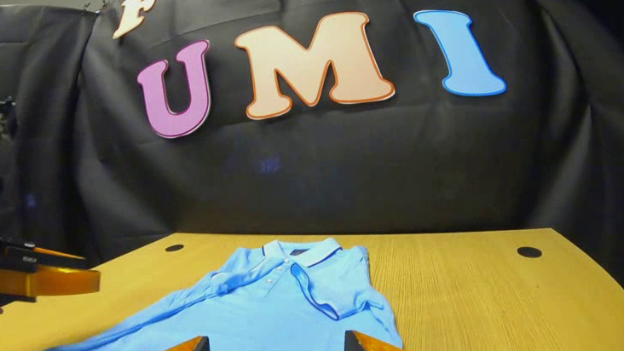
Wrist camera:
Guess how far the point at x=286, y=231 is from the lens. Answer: Its depth is about 71.0 cm.
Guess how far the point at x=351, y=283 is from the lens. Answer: Its depth is about 37.8 cm.
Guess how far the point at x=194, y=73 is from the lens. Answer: Its depth is about 68.4 cm.
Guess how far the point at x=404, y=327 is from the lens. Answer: Its depth is about 27.4 cm.
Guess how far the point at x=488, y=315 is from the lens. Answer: Its depth is about 26.1 cm.
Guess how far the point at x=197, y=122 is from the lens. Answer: Its depth is about 70.0 cm.
